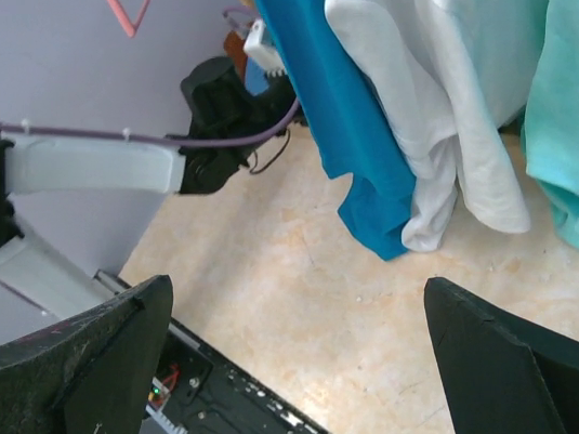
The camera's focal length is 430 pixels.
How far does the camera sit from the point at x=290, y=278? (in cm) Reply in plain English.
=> In camera coordinates, the point at x=290, y=278 has a depth of 65.0 centimetres.
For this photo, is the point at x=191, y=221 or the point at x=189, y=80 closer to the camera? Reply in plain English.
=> Of the two, the point at x=191, y=221 and the point at x=189, y=80, the one nearest the camera is the point at x=189, y=80.
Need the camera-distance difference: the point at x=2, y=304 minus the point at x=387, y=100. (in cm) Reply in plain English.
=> The additional distance from the camera to the point at x=2, y=304, beyond the point at x=387, y=100, is 51.6 centimetres.
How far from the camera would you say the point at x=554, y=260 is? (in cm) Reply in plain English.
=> The point at x=554, y=260 lies at roughly 46.8 centimetres from the camera.
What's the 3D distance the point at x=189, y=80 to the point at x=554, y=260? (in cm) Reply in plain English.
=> The distance from the point at x=189, y=80 to the point at x=554, y=260 is 47.4 centimetres.
